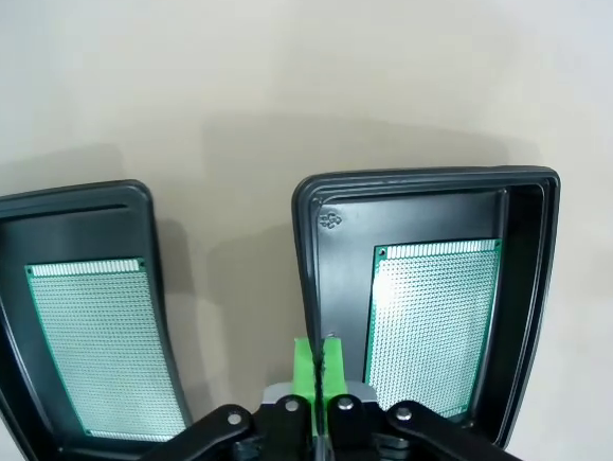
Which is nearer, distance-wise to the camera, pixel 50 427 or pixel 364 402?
pixel 364 402

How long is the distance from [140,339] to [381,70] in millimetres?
182

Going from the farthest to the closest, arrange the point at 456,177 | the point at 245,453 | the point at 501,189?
the point at 501,189 > the point at 456,177 > the point at 245,453

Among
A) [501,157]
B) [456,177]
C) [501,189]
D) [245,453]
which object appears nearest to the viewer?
[245,453]

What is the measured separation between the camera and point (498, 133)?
0.181 metres

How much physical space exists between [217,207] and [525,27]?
0.636 ft

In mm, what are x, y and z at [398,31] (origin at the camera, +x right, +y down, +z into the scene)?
(44, -97, 164)

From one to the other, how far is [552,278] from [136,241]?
24.2 centimetres

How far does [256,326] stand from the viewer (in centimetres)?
19.2

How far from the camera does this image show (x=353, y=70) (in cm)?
16.7

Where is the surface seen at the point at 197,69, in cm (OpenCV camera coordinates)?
(-5.0, -7.4, 16.0)

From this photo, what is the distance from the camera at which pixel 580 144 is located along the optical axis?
0.187 m

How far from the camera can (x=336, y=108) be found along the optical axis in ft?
0.561

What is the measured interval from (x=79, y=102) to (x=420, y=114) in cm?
16.7

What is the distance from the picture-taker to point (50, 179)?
16.3 cm

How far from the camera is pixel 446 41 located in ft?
0.549

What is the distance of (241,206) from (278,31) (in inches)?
3.30

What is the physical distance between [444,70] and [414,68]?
0.053 feet

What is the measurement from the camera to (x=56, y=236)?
167 millimetres

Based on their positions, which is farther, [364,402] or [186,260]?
[186,260]

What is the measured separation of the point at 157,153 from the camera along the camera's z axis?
0.167 m

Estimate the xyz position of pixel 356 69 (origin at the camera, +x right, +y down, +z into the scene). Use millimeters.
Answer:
(23, -76, 167)

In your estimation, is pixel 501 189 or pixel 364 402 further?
pixel 501 189
